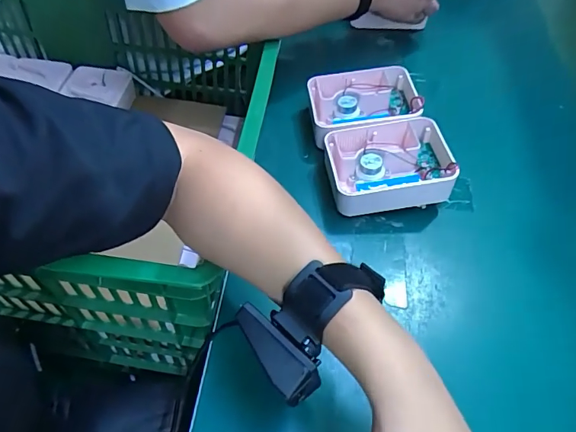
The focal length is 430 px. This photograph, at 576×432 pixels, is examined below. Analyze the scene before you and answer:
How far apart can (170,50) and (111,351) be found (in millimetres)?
469

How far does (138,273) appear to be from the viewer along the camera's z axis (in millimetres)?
330

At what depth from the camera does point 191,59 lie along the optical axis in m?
0.719

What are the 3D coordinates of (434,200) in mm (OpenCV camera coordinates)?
(157, -17, 468)

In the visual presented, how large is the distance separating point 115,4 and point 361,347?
61.5cm

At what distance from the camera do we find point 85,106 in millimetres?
267

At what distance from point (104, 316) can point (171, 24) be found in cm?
34.5

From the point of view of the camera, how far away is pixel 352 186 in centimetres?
49.9

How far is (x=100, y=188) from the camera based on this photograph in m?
0.258

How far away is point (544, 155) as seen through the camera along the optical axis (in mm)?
990

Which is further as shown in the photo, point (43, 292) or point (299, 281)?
point (43, 292)

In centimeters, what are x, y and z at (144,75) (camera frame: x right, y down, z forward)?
(-24.6, -24.0, 72.6)

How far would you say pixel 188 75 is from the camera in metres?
0.751

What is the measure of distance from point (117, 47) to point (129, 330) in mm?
457

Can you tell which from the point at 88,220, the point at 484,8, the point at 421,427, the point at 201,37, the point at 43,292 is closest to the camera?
the point at 421,427

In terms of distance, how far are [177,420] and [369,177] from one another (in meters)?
0.355

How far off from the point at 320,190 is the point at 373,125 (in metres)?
0.097

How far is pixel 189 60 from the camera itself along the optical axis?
722mm

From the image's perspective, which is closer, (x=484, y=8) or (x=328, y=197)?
(x=328, y=197)

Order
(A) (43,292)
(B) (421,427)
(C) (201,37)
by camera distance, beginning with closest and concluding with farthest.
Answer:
(B) (421,427) < (A) (43,292) < (C) (201,37)

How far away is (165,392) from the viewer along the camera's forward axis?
1.608 ft

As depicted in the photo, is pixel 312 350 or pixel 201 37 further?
pixel 201 37

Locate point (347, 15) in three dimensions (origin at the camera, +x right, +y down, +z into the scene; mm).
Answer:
(80, -272, 595)
